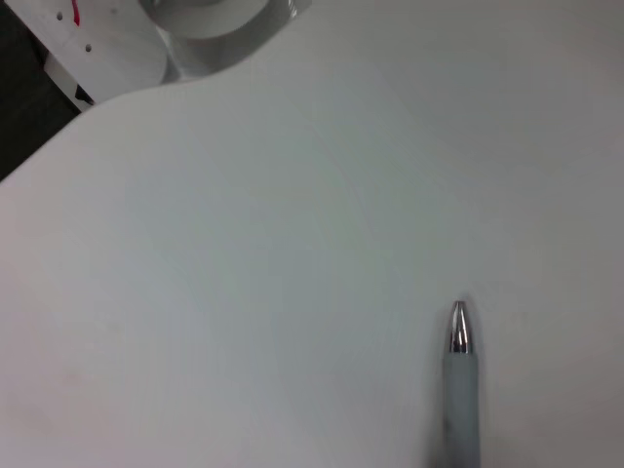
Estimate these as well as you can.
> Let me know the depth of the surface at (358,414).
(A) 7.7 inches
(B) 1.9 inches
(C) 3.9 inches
(A)
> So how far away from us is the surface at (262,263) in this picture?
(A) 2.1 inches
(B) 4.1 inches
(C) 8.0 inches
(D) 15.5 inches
(C)
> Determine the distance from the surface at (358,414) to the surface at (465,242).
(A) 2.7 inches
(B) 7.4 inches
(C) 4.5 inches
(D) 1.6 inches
(A)
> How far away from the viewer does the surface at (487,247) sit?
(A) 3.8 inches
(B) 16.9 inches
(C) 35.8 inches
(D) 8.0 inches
(D)
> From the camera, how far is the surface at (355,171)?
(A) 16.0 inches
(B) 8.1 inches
(B)
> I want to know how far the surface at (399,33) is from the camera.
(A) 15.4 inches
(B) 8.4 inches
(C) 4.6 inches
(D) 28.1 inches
(B)
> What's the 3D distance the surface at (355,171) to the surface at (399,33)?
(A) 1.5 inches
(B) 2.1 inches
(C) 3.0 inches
(B)
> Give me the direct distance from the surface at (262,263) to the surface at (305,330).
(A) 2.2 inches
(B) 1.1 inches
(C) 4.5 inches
(B)
